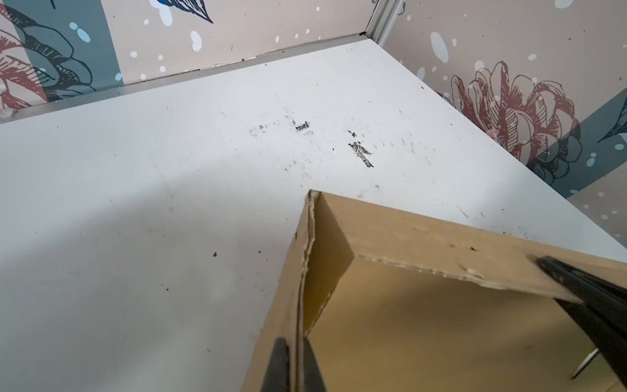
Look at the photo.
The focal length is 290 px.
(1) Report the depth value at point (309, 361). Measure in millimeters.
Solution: Approx. 82 mm.
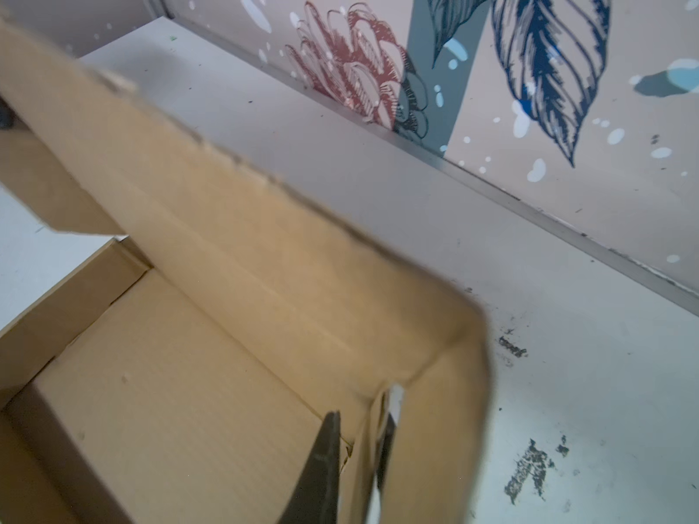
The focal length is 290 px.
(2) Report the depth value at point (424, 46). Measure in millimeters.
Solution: Approx. 337 mm.
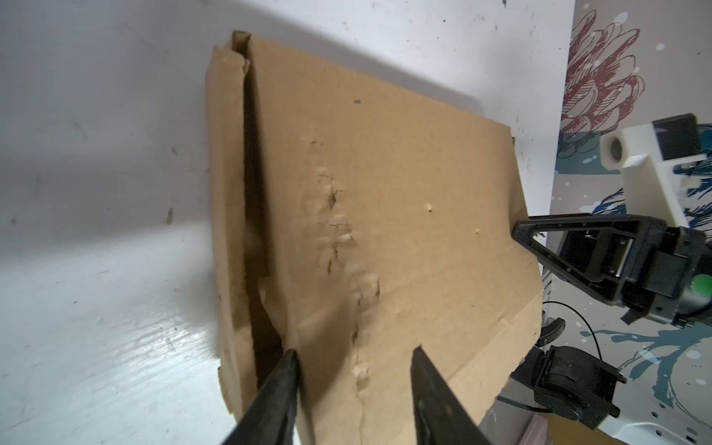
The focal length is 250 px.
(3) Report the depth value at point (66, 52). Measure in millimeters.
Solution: Approx. 103 mm.
